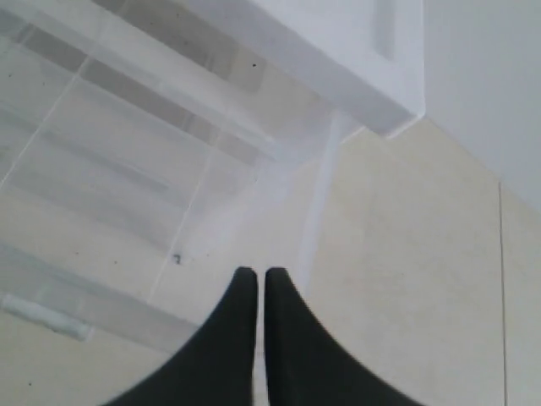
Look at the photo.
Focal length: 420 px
From this vantage point, how far off is the drawer located at column 128, row 169? Roughly is fine. Answer in a sentence.
The drawer located at column 128, row 169 is at a depth of 35 centimetres.

The point at column 329, row 40 — depth? Roughly is fine. Answer in a sentence.
Judging by eye, the point at column 329, row 40 is 16 centimetres from the camera.

Let me know whether the point at column 63, row 362 is farther from the camera than 19 centimetres.
yes

is the point at column 217, row 253 nearer to camera compared to the point at column 16, row 272
no

Range to the point at column 106, row 271? Roughly is fine. Answer in a sentence.
The camera is separated from the point at column 106, row 271 by 31 centimetres.

the point at column 82, row 300 vs the point at column 407, row 163, which is further away
Answer in a sentence.
Measured from the camera, the farther of the point at column 82, row 300 and the point at column 407, row 163 is the point at column 407, row 163.

